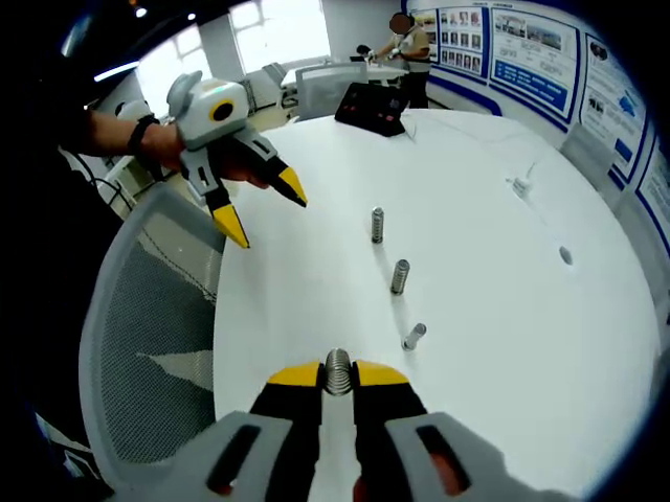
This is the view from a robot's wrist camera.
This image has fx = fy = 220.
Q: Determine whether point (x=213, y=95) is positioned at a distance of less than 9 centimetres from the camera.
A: No
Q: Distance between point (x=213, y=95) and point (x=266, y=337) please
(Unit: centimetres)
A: 26.5 centimetres
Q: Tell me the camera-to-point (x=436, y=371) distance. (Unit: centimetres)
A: 19.6 centimetres
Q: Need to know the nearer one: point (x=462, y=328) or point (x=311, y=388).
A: Point (x=311, y=388)
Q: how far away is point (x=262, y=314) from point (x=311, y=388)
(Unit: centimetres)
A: 20.1 centimetres
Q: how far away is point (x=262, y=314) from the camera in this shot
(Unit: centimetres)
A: 25.9 centimetres
